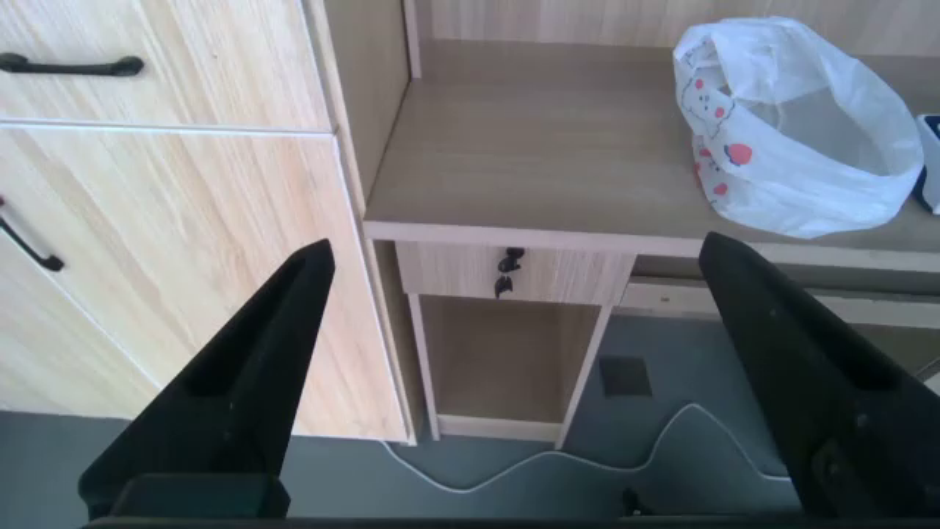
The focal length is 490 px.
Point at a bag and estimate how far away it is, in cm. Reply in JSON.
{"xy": [808, 152], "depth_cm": 47.5}
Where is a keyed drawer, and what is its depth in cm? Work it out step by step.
Pixel: (563, 276)
Opposite edges: (400, 266), (627, 280)
Size in the image = √((627 − 400)² + (280 − 266)²) = 227 px
Actual size ≈ 28.1 cm
Depth = focal length × actual size ÷ size in the image = 490 × 28.1 ÷ 227 = 60.7 cm
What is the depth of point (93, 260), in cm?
59.0
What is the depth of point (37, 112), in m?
0.448
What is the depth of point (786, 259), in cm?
52.9
